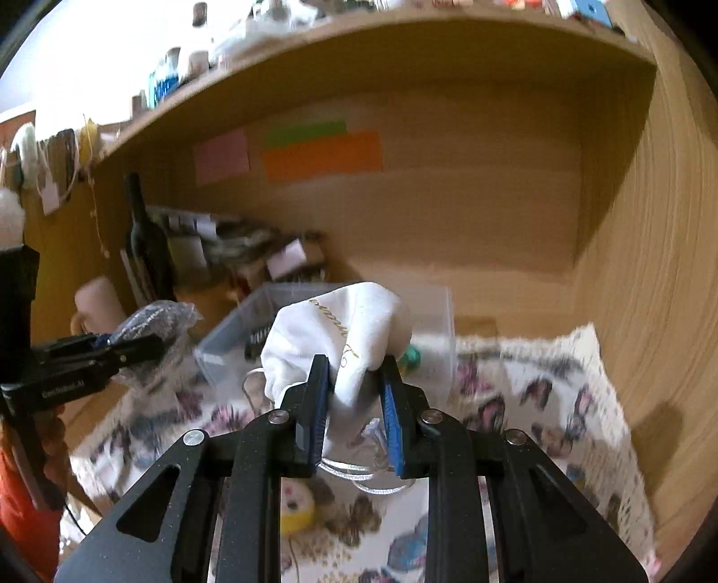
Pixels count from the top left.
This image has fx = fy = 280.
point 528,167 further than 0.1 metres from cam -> yes
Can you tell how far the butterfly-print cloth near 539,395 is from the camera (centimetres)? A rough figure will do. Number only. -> 23
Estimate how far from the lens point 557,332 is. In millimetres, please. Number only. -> 314
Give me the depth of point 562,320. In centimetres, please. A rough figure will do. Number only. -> 34
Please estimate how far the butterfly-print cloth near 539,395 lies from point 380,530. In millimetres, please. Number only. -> 206
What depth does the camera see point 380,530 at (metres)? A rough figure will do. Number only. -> 0.15
